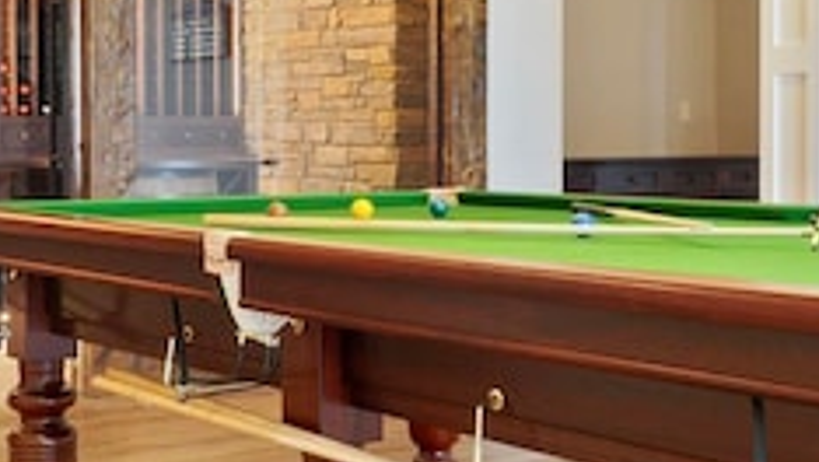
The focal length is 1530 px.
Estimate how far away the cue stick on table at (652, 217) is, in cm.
362.5
